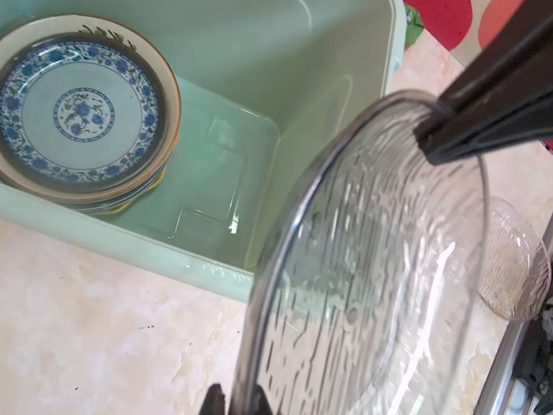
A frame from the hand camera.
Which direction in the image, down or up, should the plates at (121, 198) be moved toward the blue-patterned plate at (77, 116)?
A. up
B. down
A.
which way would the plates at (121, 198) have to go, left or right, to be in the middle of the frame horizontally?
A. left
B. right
B.
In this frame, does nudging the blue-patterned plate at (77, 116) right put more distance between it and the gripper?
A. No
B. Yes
A.
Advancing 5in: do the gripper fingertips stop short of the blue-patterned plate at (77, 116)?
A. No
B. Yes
B.
